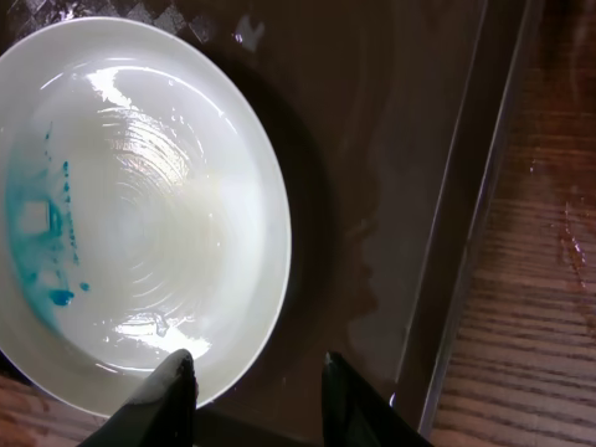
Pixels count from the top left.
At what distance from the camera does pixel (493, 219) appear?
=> 16.3cm
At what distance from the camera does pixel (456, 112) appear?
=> 15.9cm
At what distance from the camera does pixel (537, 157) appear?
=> 15.7cm
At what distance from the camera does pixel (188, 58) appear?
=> 16.4cm
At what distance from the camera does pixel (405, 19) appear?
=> 15.8cm
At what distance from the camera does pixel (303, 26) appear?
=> 16.5cm
